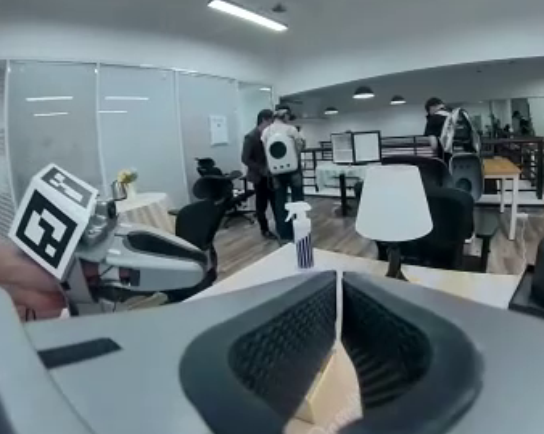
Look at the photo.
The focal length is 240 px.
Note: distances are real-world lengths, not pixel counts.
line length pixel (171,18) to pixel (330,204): 3.97 metres
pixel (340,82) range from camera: 3.57 metres
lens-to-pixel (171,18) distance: 2.90 metres
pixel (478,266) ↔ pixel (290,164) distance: 1.93 metres
